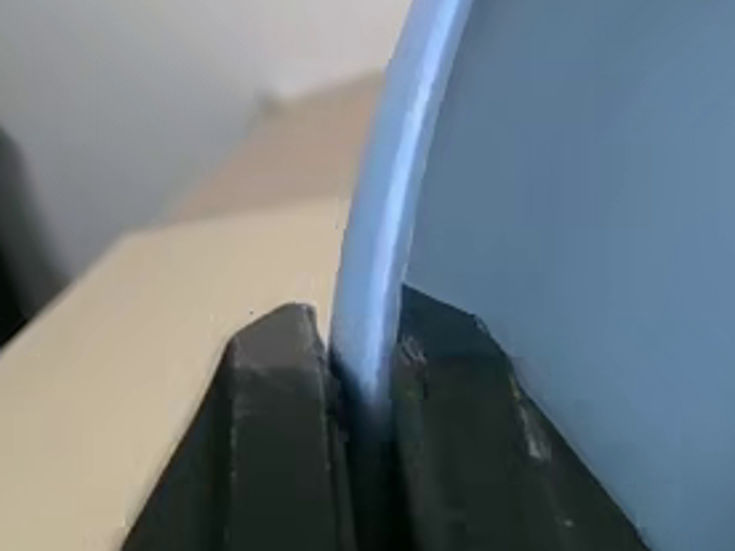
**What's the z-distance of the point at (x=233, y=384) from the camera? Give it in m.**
0.077 metres

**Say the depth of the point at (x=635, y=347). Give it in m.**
0.141 metres

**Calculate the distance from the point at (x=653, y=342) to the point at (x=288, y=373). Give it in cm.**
7.9 centimetres

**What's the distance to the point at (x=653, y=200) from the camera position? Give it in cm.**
14.3 centimetres

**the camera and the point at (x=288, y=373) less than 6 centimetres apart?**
no

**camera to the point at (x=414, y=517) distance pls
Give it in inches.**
2.7 inches

